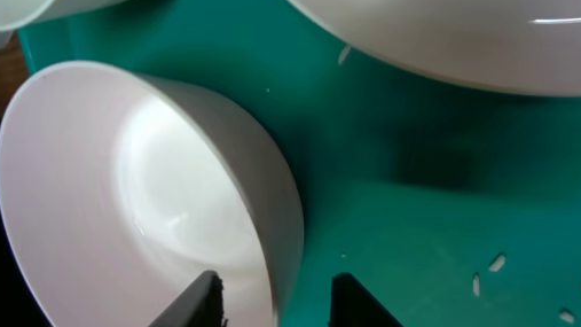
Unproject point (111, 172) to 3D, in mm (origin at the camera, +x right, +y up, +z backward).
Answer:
(-76, -4, -155)

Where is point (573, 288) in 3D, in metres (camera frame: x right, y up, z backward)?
(0.082, -0.036, -0.111)

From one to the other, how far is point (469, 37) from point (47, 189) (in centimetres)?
15.9

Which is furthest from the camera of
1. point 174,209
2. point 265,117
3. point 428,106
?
point 174,209

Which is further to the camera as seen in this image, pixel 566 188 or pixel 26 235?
pixel 26 235

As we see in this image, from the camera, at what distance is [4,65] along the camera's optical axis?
192 mm

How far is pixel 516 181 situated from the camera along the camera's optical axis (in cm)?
10.9

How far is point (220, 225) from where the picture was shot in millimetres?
150

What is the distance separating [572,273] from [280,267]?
0.277ft

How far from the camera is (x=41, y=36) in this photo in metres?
0.162

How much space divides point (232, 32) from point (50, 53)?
0.313 ft

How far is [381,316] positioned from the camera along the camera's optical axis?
0.232ft

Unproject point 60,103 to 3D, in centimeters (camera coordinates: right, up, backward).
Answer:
(-8.2, 2.1, -12.8)

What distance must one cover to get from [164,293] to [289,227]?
0.084 m

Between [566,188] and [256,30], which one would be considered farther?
[256,30]

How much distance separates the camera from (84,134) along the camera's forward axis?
14.6cm

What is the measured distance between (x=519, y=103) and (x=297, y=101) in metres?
0.066

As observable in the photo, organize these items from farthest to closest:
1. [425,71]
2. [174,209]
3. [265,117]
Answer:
[174,209], [265,117], [425,71]

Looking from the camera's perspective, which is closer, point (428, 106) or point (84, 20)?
point (428, 106)

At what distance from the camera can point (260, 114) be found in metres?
0.136

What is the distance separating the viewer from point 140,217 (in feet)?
0.535

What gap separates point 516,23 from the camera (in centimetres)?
9.3

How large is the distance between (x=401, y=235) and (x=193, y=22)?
0.351ft
